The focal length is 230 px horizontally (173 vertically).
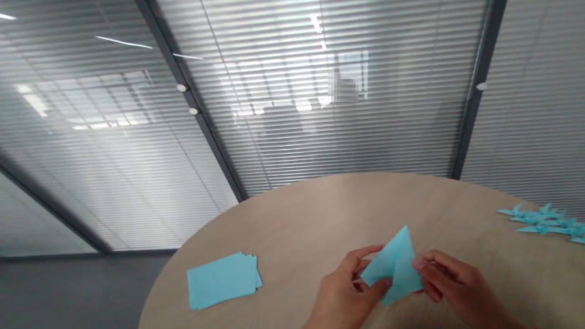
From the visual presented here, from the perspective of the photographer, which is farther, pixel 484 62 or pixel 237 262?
pixel 484 62

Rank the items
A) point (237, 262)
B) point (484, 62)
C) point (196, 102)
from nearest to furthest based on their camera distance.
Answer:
point (237, 262) → point (484, 62) → point (196, 102)

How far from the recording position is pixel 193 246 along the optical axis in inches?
21.01

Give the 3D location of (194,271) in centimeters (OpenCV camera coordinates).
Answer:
(-18.4, 27.0, 43.2)

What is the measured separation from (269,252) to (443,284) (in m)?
0.344

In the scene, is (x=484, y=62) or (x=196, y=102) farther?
(x=196, y=102)

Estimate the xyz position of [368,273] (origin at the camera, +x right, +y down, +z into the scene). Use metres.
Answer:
(0.093, 0.178, 0.247)

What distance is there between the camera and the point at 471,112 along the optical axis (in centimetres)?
85.9

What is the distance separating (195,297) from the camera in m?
0.368

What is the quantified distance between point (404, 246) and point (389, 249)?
0.019m

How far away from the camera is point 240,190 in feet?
4.067

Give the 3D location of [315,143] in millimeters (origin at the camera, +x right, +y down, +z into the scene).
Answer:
(211, -244, 2070)

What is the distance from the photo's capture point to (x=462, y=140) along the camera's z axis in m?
0.916

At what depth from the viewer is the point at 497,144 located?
0.890m

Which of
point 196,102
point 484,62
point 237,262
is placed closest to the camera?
point 237,262

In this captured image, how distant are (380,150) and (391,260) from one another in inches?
62.62

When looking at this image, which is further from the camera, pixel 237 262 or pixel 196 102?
pixel 196 102

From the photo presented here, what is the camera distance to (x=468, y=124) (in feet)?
2.899

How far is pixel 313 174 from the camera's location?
6.259 feet

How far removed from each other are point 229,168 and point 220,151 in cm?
10.9

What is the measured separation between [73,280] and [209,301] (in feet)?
5.065

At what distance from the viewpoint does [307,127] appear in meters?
2.286

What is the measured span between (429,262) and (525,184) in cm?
119.1
